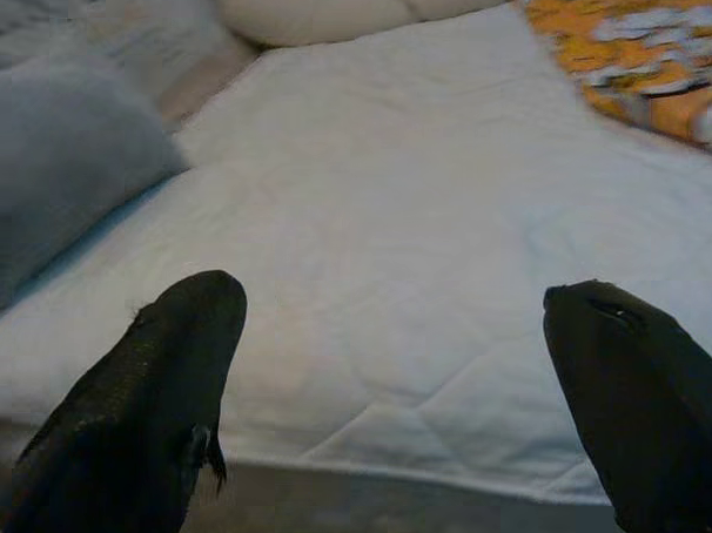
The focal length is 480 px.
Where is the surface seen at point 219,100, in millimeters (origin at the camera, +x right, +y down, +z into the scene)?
(-291, -353, 1007)

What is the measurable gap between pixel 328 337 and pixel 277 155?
393 millimetres

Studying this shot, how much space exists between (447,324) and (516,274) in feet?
0.269

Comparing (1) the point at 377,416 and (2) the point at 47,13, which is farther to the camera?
(2) the point at 47,13

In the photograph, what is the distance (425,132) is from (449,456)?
46.2 cm

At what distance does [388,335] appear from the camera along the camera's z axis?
1.344 ft

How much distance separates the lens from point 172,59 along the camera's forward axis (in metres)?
0.991

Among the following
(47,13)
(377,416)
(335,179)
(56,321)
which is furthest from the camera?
(47,13)

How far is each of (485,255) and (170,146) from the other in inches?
20.36

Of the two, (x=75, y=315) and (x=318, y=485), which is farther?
(x=75, y=315)

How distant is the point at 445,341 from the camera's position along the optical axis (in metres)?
0.395

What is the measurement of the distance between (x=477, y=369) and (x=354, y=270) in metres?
0.157

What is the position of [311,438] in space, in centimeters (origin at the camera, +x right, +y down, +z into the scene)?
(-3.7, 14.4, 39.9)

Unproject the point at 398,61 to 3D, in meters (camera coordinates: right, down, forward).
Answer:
(0.087, -0.417, 0.963)

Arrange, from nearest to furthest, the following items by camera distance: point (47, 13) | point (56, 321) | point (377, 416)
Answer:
point (377, 416), point (56, 321), point (47, 13)

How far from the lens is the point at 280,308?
17.87 inches

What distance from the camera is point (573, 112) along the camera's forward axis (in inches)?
24.93

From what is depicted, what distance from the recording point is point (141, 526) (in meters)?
0.063

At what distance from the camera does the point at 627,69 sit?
66.7 centimetres

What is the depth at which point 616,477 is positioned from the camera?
7.5 centimetres

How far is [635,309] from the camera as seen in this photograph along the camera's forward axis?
77 millimetres

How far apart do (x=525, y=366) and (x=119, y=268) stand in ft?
1.493

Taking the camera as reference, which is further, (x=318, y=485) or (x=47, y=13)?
(x=47, y=13)
